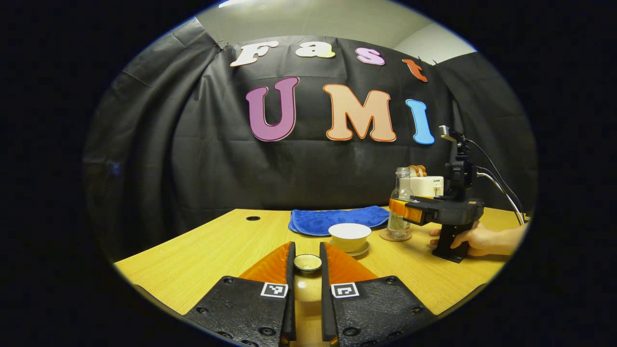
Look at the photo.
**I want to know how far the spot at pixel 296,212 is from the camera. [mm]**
The spot at pixel 296,212 sits about 498 mm away.

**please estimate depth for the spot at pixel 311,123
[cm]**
Around 61.9 cm.

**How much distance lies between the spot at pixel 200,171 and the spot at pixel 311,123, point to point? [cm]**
Around 55.2 cm.

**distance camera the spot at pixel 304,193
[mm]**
655 mm, roughly.

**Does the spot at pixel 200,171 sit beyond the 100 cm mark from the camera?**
no

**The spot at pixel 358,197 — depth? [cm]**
Estimated at 65.7 cm.

